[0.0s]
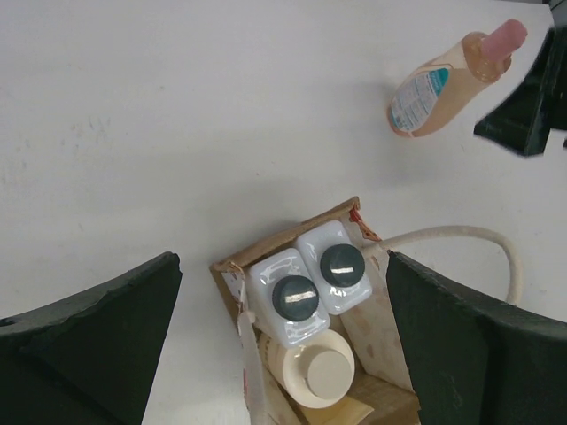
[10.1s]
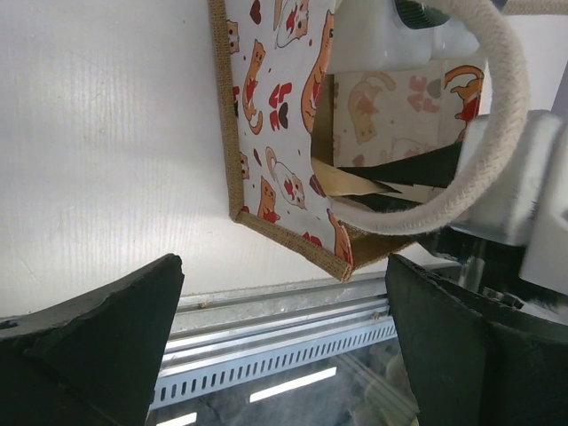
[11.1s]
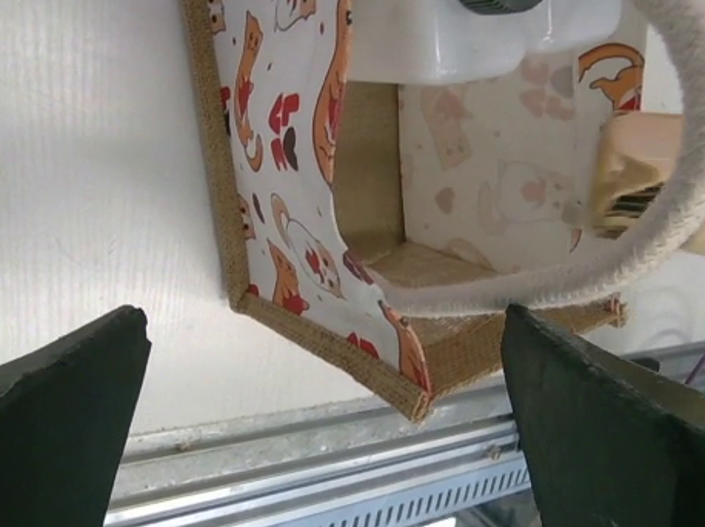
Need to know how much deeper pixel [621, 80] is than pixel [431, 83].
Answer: 7.2 cm.
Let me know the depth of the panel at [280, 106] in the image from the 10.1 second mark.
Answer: 21.8 cm.
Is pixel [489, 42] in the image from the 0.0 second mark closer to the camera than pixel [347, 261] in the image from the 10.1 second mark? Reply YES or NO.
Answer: NO.
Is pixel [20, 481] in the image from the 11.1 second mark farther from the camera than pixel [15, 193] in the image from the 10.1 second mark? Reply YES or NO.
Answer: NO.
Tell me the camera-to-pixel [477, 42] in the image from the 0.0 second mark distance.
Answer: 38.5 cm.
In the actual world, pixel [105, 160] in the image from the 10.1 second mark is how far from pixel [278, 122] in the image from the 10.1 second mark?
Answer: 14.0 cm.
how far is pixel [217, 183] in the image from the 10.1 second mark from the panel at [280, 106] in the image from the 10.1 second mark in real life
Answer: 12.6 cm.
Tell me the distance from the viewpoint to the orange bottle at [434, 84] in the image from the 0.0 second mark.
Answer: 43.2 cm.
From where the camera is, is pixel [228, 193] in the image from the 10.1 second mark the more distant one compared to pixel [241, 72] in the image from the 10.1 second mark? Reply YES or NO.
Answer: YES.
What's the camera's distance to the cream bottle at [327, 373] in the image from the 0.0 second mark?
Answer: 28.8 cm.
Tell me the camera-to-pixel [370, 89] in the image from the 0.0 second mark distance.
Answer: 53.4 cm.
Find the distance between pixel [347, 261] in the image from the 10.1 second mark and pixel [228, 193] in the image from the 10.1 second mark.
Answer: 15.4 cm.
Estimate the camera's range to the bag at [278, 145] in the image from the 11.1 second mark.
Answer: 22.8 cm.
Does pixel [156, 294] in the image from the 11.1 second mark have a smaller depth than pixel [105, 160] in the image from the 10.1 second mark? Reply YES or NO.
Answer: NO.
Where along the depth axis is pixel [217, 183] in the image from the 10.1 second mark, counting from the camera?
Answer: 32.2 cm.
